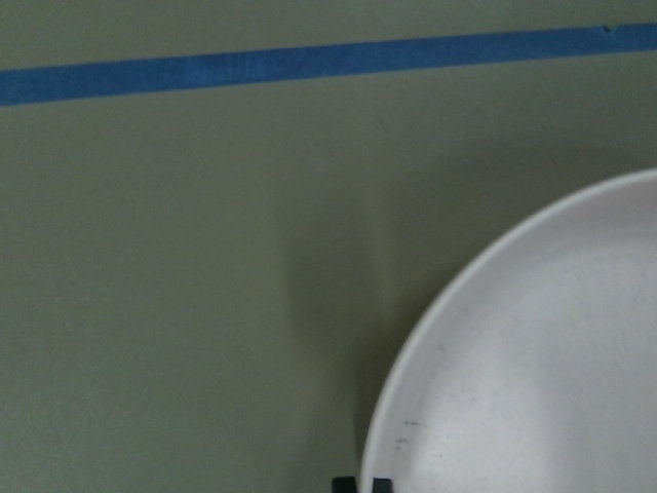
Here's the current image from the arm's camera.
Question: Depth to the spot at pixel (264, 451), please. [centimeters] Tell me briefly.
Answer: Looks like 16.2cm.

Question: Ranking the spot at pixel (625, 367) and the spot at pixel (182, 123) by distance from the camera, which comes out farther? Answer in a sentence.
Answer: I think the spot at pixel (625, 367).

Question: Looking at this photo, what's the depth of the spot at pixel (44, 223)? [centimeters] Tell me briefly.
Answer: Maybe 14.3cm.

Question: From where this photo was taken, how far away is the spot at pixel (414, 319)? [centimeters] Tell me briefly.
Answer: 16.7cm, roughly.

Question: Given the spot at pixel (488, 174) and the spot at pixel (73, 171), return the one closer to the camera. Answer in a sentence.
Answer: The spot at pixel (73, 171) is nearer.

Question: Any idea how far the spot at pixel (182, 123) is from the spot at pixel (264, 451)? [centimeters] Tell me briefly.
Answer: Estimated: 11.1cm.

